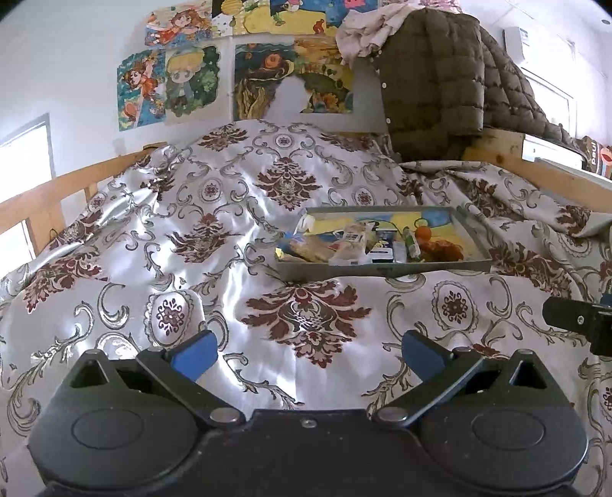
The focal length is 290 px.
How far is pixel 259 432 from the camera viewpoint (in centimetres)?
5.4

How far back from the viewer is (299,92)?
3.587ft

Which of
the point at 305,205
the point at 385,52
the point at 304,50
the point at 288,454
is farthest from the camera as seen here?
the point at 304,50

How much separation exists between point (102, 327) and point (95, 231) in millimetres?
323

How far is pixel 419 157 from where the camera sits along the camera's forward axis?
886mm

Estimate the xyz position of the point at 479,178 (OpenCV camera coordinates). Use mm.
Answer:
(422, -210, 595)

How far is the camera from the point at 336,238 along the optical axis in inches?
22.91

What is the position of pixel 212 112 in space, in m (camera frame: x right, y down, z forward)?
(-0.421, -0.658, 1.074)

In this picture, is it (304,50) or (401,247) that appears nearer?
(401,247)

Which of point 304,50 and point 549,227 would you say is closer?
point 549,227

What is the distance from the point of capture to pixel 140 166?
0.809 meters

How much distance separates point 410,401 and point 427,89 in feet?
3.241

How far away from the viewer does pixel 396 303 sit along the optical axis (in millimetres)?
362

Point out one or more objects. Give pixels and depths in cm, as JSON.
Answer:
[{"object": "patterned bedspread", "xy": [230, 237], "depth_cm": 51.8}, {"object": "wall pictures", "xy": [245, 65], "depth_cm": 99.9}, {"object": "tray", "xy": [383, 268], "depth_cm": 42.5}, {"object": "pale packet", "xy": [350, 247], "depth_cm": 41.6}, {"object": "dark box", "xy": [384, 249], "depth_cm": 45.6}]

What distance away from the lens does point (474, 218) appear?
53.2cm

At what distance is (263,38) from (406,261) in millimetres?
1161

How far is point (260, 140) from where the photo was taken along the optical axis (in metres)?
0.821

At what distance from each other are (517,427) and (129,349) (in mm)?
342
